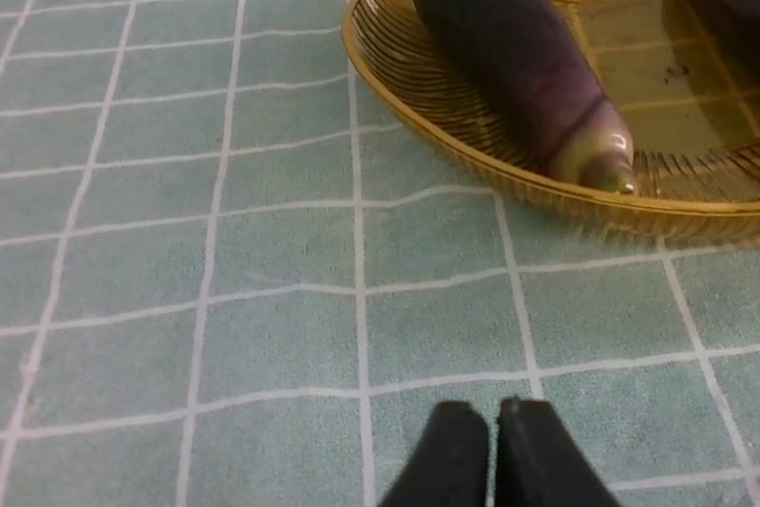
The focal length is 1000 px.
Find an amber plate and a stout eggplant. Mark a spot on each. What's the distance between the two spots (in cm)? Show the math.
Amber plate: at (753, 177), depth: about 33.5 cm
Stout eggplant: at (492, 19), depth: about 35.3 cm
Difference in the image plane: about 10.4 cm
Depth difference = 35.3 - 33.5 = 1.8 cm
Straight-line distance = sqrt(difference in the image plane^2 + depth difference^2) = sqrt(10.4^2 + 1.8^2) = 10.6 cm
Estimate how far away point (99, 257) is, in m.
0.32
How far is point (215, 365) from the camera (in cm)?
28.7
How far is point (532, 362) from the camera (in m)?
0.28
